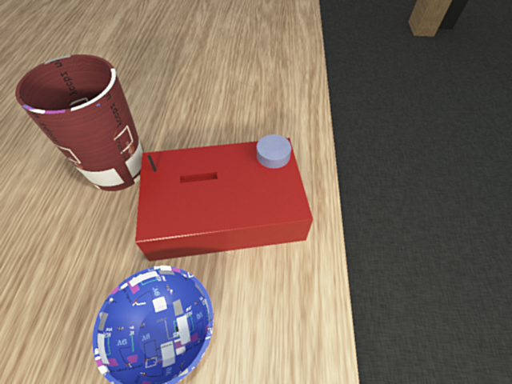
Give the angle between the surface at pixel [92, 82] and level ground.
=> 88 deg
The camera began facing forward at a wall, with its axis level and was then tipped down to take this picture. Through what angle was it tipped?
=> 56 deg
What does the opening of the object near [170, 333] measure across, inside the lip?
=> 0.099 metres
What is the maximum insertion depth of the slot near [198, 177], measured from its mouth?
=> 0.008 metres
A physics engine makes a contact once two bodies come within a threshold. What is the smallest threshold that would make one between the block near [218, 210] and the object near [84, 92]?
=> 0.011 metres
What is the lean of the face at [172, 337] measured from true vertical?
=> 90 deg
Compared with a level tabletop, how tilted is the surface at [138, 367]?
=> 49 deg
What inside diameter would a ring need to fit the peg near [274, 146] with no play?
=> 0.041 metres
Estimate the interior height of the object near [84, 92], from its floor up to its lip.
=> 0.142 metres
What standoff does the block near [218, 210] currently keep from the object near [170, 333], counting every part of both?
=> 0.027 metres
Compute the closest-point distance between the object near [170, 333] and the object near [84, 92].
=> 0.139 metres
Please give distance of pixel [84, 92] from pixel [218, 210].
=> 0.223 metres
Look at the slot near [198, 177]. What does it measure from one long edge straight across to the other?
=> 0.011 metres
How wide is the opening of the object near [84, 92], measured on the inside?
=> 0.089 metres
